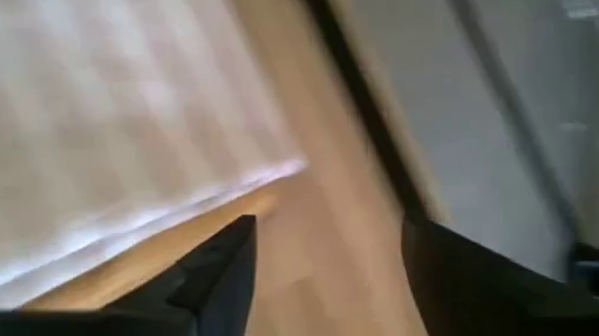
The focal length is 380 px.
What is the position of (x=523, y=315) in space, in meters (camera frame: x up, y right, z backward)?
(-0.023, 0.035, -0.059)

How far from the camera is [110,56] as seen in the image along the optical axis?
8.55 inches

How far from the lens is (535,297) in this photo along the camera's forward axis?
2.43 inches

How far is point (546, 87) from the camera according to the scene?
147.5 cm

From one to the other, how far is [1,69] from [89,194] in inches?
3.31

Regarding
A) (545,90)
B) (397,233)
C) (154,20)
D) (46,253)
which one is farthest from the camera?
(545,90)

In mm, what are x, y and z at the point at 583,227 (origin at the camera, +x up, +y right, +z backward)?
(-217, 1027, -1384)

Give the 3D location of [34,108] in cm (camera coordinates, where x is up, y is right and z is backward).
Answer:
(3.2, -14.2, -19.8)

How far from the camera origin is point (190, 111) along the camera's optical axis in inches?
8.96

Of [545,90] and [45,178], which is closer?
[45,178]

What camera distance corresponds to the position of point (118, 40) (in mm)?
220

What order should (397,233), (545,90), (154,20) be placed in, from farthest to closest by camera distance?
1. (545,90)
2. (397,233)
3. (154,20)

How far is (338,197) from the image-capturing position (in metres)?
0.304

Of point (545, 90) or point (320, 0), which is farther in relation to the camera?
point (545, 90)

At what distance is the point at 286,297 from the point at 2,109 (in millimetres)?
206

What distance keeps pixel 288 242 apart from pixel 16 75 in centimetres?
19.6

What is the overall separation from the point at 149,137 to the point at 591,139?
5.919ft

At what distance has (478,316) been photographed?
0.070 meters

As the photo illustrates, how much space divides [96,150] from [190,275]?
0.165 m

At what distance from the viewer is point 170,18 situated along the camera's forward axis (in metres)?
0.233

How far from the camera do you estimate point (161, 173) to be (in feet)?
0.681

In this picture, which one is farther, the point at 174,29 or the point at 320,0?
the point at 320,0

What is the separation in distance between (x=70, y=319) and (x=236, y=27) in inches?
9.45
